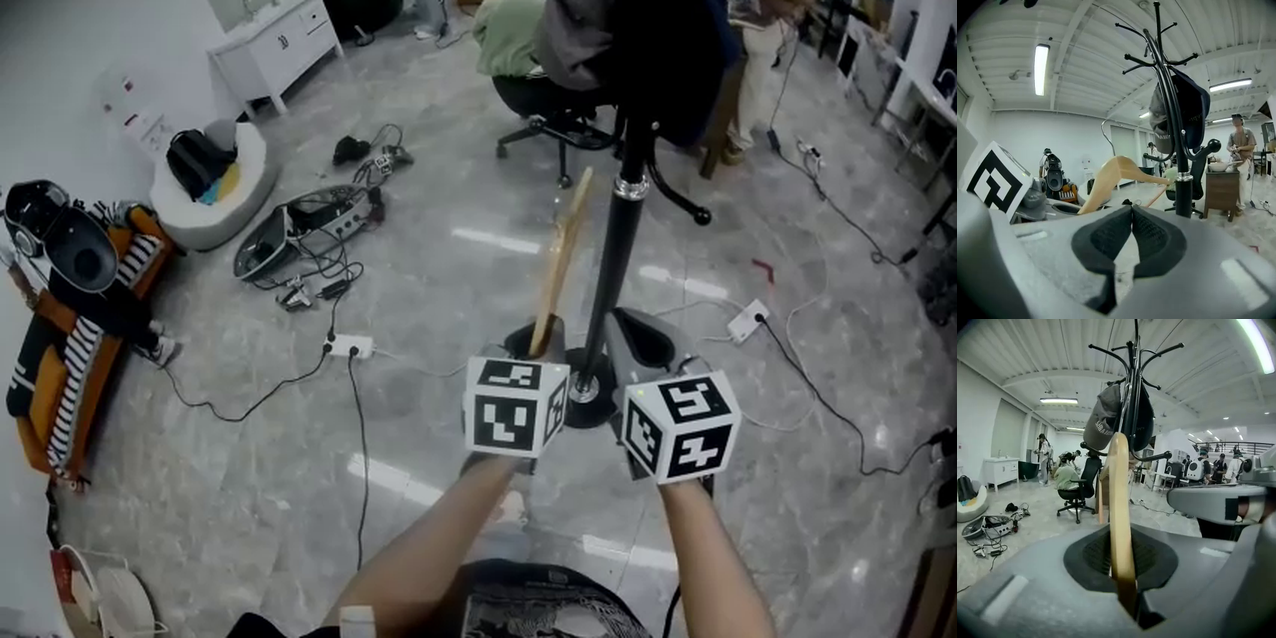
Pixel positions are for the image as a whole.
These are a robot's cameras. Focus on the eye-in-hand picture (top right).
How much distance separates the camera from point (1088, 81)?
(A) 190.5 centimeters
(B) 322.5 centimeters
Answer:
(A)
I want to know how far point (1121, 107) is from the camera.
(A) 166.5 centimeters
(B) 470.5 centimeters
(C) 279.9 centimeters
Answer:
(C)
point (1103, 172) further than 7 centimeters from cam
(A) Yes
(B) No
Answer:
(A)
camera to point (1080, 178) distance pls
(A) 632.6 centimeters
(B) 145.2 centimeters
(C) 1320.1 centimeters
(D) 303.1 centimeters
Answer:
(D)
